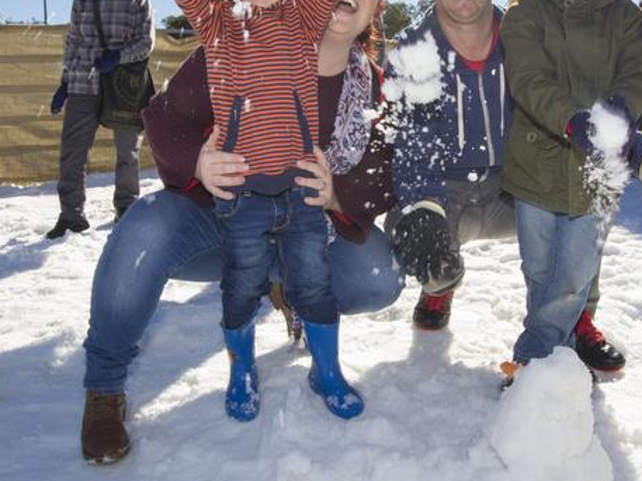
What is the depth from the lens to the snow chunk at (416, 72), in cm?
234.6
